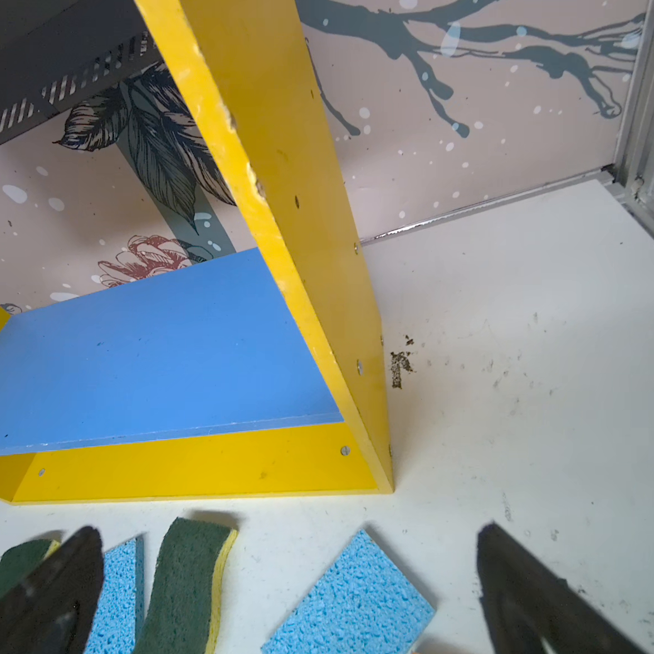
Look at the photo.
Robot, how far forward along the gripper's pointing direction is the blue sponge located at (364, 614) from your fingertips?
A. 36 millimeters
B. 21 millimeters
C. 62 millimeters
D. 106 millimeters
D.
In tool terms, how much left/right and up/down until the tool tip points at the blue sponge located at (364, 614)?
A. right: 56 millimeters, then down: 224 millimeters
B. right: 56 millimeters, then up: 224 millimeters
C. left: 56 millimeters, then down: 224 millimeters
D. left: 56 millimeters, then up: 224 millimeters
A.
